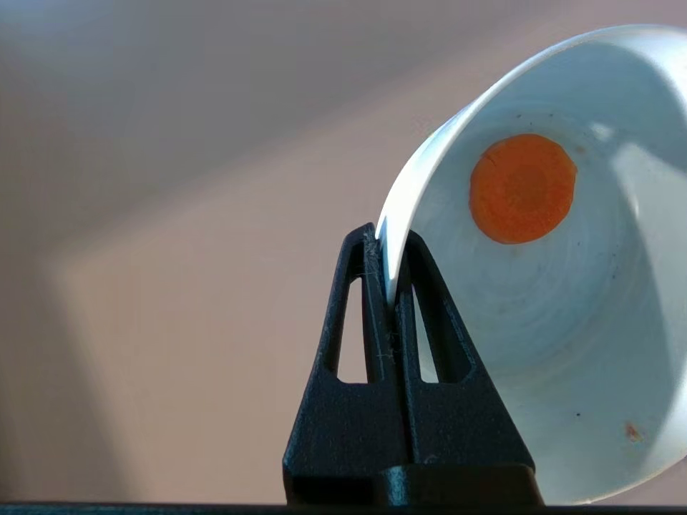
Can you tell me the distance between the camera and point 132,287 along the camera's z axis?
270mm

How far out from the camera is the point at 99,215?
28.6 cm

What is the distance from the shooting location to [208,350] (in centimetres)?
25.9

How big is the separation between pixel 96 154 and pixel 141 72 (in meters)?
0.070

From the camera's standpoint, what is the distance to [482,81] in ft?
1.134

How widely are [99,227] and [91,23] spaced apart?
16.6cm

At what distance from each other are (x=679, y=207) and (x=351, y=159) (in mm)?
191

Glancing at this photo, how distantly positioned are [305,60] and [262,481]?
27.8 cm

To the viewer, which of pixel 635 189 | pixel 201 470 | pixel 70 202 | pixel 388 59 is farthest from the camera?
pixel 388 59

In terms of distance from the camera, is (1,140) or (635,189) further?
(1,140)

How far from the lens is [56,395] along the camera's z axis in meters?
0.246

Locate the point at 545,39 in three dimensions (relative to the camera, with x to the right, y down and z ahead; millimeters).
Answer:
(158, -171, 366)

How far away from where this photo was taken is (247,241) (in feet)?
0.931

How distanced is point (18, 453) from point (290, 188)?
0.681 ft

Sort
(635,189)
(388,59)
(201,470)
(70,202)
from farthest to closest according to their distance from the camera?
1. (388,59)
2. (70,202)
3. (201,470)
4. (635,189)

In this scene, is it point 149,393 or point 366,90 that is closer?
point 149,393

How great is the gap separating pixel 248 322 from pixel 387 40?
0.236 meters

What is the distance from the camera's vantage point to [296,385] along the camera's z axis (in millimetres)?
255

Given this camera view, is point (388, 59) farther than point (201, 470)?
Yes

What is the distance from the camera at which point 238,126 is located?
0.314 metres

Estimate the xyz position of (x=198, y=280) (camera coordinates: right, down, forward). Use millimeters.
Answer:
(-86, 14, 273)

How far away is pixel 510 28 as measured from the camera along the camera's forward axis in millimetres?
368

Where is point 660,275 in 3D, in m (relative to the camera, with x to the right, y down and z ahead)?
(0.120, 0.007, 0.176)
